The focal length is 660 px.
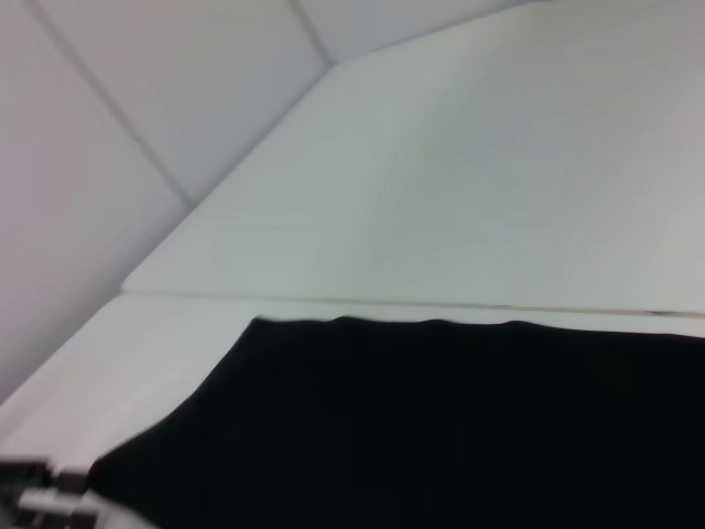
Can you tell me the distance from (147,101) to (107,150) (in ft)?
0.31

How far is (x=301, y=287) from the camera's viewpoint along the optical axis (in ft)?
2.16

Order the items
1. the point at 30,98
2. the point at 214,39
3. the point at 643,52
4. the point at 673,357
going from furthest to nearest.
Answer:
the point at 214,39 → the point at 30,98 → the point at 643,52 → the point at 673,357

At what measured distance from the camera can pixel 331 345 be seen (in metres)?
0.55

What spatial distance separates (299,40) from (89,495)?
2.784 feet

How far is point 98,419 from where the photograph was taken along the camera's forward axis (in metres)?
0.66

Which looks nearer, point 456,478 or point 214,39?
point 456,478

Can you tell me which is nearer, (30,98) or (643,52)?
(643,52)

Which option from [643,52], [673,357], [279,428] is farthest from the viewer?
[643,52]

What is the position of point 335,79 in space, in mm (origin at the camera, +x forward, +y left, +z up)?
(1155, 40, 323)

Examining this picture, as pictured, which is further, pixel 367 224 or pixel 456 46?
pixel 456 46

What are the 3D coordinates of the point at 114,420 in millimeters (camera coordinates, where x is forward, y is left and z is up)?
(643, 234, -147)

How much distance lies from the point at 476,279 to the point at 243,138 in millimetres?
666

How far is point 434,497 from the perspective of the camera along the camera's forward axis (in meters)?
0.39

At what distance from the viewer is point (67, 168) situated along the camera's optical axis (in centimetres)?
90.0

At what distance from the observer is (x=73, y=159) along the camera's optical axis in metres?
0.90

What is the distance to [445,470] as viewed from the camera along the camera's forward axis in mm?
399

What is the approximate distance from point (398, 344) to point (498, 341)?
3.28 inches

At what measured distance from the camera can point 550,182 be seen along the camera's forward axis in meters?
0.59

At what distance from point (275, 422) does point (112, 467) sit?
16.5 centimetres

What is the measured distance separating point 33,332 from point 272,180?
0.37 meters

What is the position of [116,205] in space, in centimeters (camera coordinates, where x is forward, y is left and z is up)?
(95.0, 34.3, 8.7)

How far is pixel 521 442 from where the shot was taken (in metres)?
0.39
